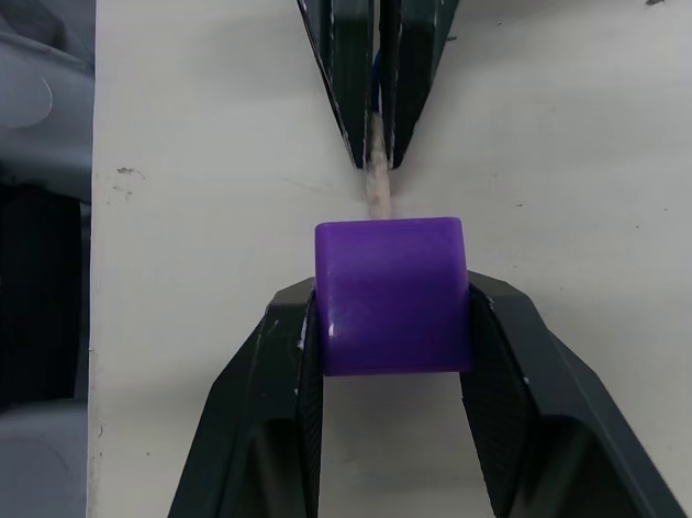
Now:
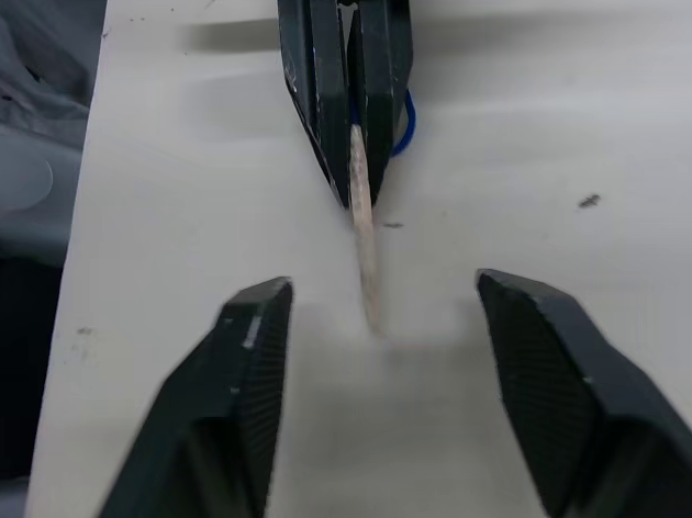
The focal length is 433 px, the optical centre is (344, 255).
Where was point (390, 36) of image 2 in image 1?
out of view
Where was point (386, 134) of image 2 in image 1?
moved
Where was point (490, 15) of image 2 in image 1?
out of view
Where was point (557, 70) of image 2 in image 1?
out of view
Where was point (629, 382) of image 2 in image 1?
on the gripper
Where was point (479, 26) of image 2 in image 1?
out of view
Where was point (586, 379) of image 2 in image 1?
on the gripper
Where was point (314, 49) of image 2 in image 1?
out of view
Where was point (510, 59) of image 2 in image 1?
out of view
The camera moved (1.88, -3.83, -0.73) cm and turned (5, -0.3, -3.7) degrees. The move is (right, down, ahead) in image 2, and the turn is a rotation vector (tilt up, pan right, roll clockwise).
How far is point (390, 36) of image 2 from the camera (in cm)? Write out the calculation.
Same point in image 1: out of view, so can't triangulate
Depth ≈ 11.3 cm
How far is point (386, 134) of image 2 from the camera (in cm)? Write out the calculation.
Same point in image 1: it moved, so can't triangulate
Depth ≈ 11.4 cm
